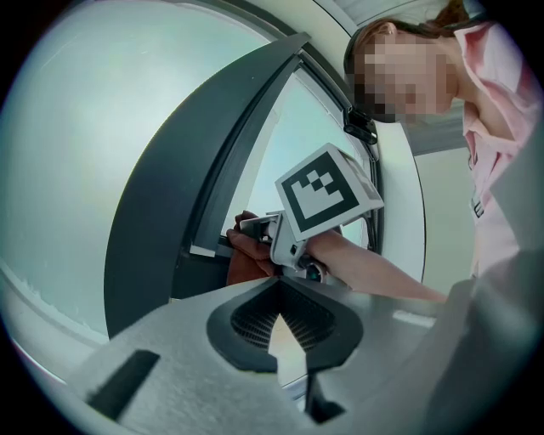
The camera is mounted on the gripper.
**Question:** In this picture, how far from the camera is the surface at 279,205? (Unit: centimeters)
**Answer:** About 33.7 cm from the camera.

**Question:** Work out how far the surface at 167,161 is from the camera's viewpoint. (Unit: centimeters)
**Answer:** Depth: 10.7 cm.

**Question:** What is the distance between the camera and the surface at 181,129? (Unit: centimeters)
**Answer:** 11.3 cm or so.

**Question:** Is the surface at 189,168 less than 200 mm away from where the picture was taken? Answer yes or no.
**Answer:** yes

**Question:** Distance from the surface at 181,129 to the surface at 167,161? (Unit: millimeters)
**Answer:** Roughly 44 mm in a straight line.

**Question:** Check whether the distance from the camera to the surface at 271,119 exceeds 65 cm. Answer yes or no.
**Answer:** no

